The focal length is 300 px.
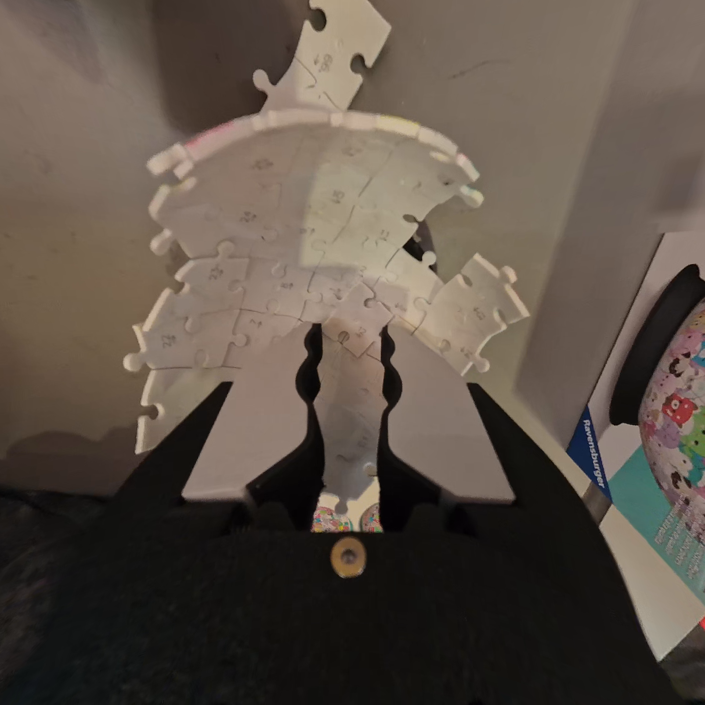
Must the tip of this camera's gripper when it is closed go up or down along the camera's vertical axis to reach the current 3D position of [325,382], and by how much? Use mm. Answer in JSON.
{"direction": "down", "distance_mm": 25}

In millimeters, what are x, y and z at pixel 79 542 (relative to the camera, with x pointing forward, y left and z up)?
(196, 180, -126)

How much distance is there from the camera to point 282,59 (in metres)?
0.110

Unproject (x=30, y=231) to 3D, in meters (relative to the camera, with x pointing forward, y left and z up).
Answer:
(0.132, 0.144, 0.054)

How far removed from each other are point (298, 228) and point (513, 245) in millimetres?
102

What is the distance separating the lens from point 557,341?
16.0 centimetres

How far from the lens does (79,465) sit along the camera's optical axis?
0.623ft

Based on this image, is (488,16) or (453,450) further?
(488,16)

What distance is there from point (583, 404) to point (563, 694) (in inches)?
7.10

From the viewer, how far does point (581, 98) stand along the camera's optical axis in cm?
11.6

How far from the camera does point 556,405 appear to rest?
0.178 metres

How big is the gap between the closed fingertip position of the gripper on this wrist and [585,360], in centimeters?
13.4

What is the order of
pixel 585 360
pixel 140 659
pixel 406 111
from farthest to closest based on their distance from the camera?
pixel 585 360, pixel 406 111, pixel 140 659

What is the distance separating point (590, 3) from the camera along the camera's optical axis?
105 mm

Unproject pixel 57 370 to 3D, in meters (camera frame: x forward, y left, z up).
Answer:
(0.162, 0.161, -0.010)

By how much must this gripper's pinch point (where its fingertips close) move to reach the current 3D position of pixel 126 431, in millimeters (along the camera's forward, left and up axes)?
(37, 137, -58)

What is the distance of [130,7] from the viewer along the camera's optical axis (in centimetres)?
10.3

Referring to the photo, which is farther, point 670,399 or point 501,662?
point 670,399

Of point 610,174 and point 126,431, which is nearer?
point 610,174

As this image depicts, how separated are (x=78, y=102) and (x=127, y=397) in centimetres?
13.7

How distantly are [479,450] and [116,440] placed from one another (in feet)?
0.690

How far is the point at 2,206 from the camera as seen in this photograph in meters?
0.128

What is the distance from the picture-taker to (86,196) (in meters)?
0.127

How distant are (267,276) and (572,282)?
0.146 meters

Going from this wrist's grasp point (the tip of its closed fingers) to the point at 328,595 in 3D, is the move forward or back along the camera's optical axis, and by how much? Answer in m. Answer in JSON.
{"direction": "back", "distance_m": 0.098}

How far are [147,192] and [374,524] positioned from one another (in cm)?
24.0

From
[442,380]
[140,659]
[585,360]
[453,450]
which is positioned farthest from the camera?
[585,360]
